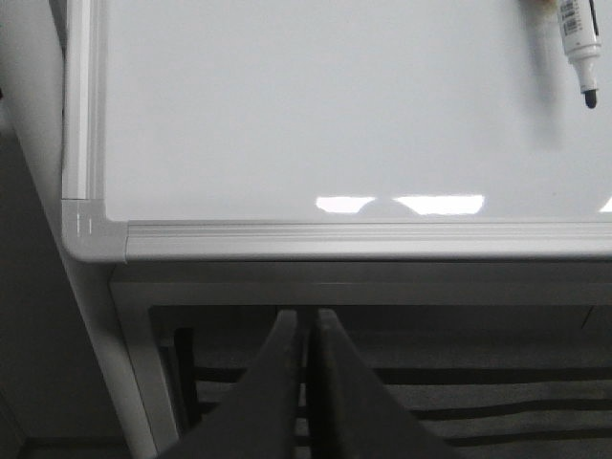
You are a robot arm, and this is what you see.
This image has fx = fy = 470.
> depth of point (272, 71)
23.8cm
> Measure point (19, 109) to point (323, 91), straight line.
14.3cm
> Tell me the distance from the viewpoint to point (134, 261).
23.6cm
